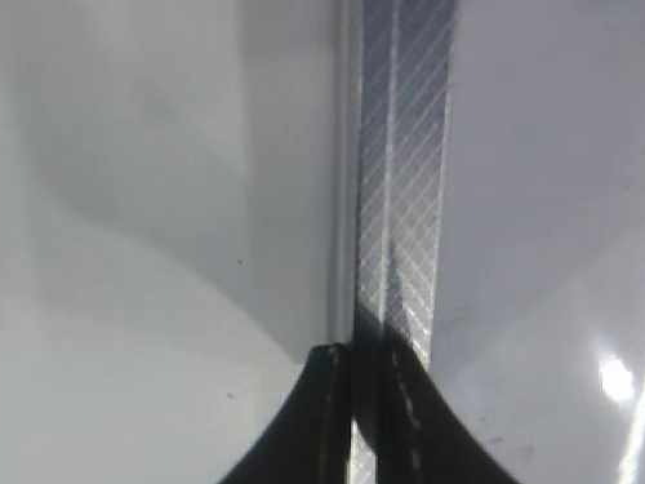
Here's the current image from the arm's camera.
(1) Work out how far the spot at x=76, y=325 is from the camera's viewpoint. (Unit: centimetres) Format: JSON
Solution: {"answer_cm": 12.0}
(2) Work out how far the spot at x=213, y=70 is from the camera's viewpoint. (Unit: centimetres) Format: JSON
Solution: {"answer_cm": 10.7}
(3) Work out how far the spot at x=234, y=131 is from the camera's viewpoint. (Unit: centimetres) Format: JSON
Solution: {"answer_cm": 11.1}
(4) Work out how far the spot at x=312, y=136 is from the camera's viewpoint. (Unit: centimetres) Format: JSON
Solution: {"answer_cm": 11.4}
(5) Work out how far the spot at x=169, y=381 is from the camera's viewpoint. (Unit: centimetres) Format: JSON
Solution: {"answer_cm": 12.8}
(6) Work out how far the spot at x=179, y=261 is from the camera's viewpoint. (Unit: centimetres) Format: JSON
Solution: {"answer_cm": 11.9}
